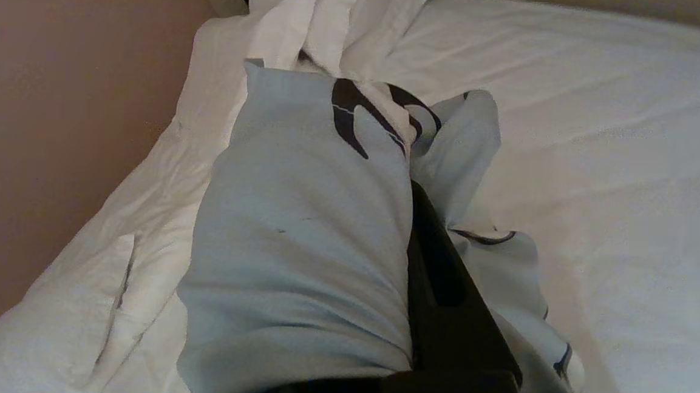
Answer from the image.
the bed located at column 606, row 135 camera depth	57.0cm.
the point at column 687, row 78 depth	54.4cm.
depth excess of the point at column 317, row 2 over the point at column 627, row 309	47.0cm.
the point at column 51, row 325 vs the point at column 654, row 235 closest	The point at column 654, row 235.
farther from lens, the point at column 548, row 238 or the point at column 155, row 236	The point at column 155, row 236.
